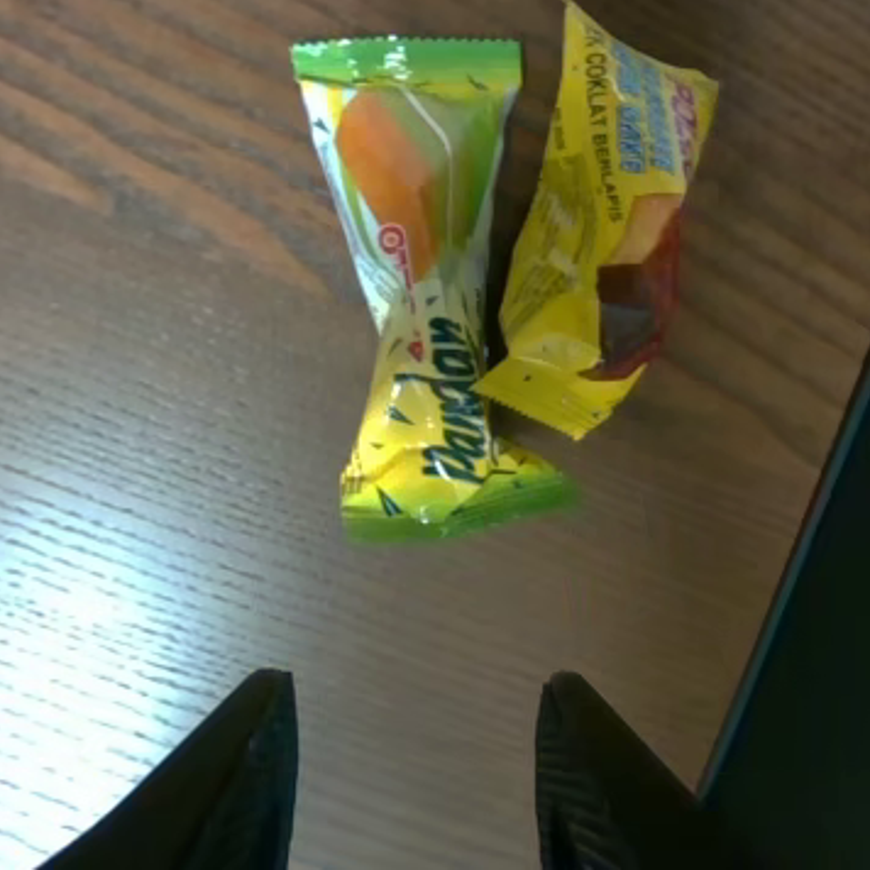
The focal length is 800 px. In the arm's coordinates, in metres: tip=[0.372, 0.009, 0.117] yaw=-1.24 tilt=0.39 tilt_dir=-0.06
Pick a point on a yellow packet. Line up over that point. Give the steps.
Yellow packet: pixel (592, 270)
Where the gripper would land: (347, 534)
Error right in the image ~ 0.060 m
Error up in the image ~ 0.063 m
Image right, in the arm's axes = (cos(yaw), sin(yaw)) = (cos(-1.24), sin(-1.24)) = (0.325, -0.946)
Image up, in the arm's axes = (-sin(yaw), cos(yaw)) = (0.946, 0.325)
Move = error right * image right + error up * image up = 0.060 * (0.325, -0.946) + 0.063 * (0.946, 0.325) = (0.079, -0.036) m
New position = tip + move = (0.372, 0.009) + (0.079, -0.036) = (0.451, -0.027) m
Length of the move = sqrt(0.079**2 + (-0.036)**2) = 0.087 m
Lined up before moving (within 0.02 m)? 0.087 >= 0.02, so no
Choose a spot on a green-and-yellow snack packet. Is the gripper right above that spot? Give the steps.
Green-and-yellow snack packet: pixel (409, 98)
Where the gripper would land: (347, 534)
Error right in the image ~ 0.017 m
Error up in the image ~ 0.104 m
Image right, in the arm's axes = (cos(yaw), sin(yaw)) = (cos(-1.24), sin(-1.24)) = (0.325, -0.946)
Image up, in the arm's axes = (-sin(yaw), cos(yaw)) = (0.946, 0.325)
Move = error right * image right + error up * image up = 0.017 * (0.325, -0.946) + 0.104 * (0.946, 0.325) = (0.104, 0.018) m
New position = tip + move = (0.372, 0.009) + (0.104, 0.018) = (0.476, 0.027) m
Length of the move = sqrt(0.104**2 + 0.018**2) = 0.106 m
Lined up (within 0.02 m)? 0.106 >= 0.02, so no
